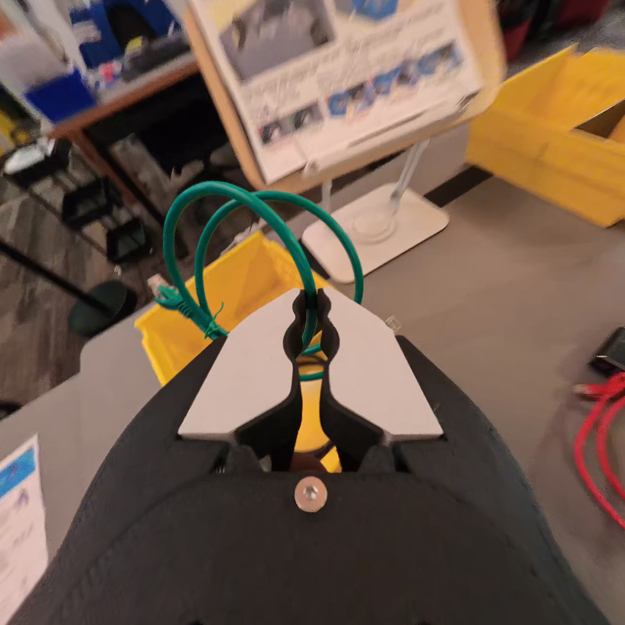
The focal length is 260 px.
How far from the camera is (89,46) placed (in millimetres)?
1383

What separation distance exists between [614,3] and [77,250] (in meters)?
4.944

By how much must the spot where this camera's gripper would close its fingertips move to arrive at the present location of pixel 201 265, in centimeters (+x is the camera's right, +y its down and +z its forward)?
(-7.1, -1.9, 2.5)

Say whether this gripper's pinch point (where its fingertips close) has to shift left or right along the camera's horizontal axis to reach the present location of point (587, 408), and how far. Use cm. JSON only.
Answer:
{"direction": "right", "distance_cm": 29.2}

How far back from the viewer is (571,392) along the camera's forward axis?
289mm

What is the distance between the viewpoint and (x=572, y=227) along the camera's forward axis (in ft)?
1.291

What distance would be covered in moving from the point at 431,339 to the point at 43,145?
1922 millimetres

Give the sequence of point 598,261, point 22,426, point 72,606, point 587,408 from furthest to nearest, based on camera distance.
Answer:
point 22,426, point 598,261, point 587,408, point 72,606

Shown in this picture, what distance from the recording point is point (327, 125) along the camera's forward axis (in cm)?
31.3

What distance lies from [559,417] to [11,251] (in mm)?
1866

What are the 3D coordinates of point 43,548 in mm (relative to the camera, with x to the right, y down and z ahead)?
(-374, 327, 364)

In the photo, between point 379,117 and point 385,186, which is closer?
point 379,117

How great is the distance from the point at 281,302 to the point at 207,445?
6.2 centimetres

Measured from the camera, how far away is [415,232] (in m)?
0.451

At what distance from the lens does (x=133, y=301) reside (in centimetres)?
158.4

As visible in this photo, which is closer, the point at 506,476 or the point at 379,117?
the point at 506,476

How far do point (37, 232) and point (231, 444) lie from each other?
11.321ft

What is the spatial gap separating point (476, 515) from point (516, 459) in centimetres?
31.0

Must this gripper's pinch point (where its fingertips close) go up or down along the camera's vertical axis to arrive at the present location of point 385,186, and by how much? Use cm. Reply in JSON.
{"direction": "up", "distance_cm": 24.6}

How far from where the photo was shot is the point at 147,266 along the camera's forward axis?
68.75 inches

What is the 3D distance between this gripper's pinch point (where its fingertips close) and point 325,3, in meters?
0.366

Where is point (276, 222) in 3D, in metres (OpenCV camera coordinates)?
(-0.017, -0.041, 0.120)

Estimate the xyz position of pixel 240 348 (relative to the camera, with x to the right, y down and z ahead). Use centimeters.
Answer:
(-2.4, 1.2, 8.8)

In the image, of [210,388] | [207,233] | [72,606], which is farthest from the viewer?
[207,233]

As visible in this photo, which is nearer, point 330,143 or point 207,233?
point 207,233

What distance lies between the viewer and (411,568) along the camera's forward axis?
4.1cm

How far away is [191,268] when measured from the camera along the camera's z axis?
1640 mm
